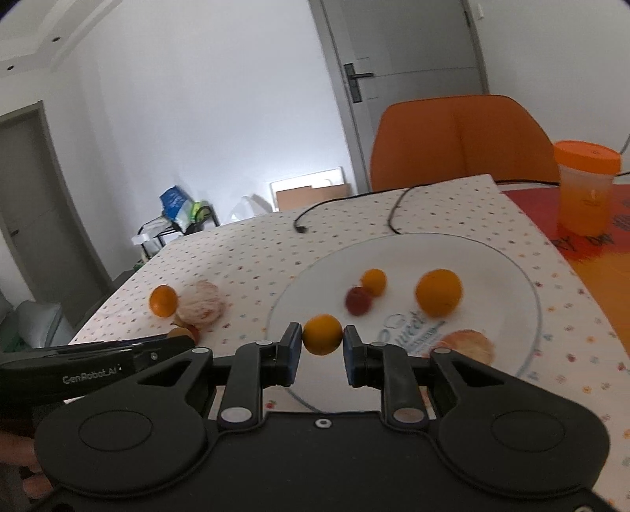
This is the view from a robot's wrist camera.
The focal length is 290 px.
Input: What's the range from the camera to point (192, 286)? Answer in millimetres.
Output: 398
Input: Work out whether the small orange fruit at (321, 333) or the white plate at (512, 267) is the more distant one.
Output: white plate
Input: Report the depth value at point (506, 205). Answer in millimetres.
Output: 371
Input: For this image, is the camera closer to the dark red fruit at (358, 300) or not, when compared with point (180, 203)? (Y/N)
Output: Y
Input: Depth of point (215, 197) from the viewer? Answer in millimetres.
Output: 1920
